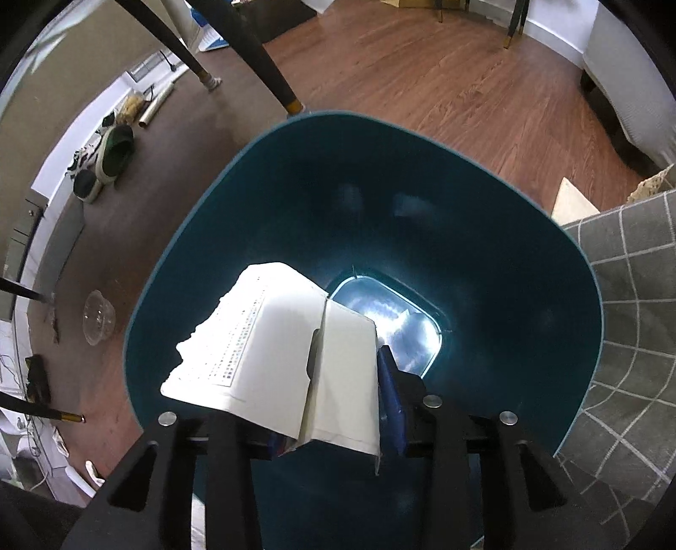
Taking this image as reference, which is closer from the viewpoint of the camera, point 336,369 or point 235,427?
point 235,427

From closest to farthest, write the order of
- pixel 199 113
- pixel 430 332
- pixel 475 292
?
pixel 475 292
pixel 430 332
pixel 199 113

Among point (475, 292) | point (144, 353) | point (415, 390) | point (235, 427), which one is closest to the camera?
point (235, 427)

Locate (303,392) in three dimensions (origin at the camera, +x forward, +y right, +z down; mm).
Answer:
(86, -12, 38)

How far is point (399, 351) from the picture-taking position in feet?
1.156

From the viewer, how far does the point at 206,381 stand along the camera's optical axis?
0.072 meters

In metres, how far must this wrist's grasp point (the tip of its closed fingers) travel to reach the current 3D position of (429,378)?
0.256

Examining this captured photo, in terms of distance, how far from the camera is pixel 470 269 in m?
0.196

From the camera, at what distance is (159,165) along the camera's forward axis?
0.563 m

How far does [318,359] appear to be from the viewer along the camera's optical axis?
101 millimetres

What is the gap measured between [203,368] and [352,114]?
0.139 meters

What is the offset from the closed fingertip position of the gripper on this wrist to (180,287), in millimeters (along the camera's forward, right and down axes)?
(9, -97, -35)

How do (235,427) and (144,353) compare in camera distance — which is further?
(144,353)

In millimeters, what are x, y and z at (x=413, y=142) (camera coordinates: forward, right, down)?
(118, 40, -75)

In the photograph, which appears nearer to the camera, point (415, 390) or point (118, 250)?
point (415, 390)

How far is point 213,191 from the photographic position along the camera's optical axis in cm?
12.3

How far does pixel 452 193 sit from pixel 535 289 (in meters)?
0.084

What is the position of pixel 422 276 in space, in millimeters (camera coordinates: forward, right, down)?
(292, 99, -10)

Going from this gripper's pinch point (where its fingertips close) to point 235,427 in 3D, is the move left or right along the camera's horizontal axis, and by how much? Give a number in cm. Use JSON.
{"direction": "left", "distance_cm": 3.0}

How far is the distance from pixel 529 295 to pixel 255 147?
0.198 m

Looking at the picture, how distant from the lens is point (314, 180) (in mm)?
179

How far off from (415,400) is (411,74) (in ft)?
2.438

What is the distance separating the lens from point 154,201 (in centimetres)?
52.7

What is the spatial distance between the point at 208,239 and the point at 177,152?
0.657m

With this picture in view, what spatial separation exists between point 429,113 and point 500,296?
0.476 m

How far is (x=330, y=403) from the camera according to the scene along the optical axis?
8.7 cm

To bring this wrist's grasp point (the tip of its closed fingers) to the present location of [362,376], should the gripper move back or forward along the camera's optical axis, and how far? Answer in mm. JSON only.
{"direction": "back", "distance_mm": 25}
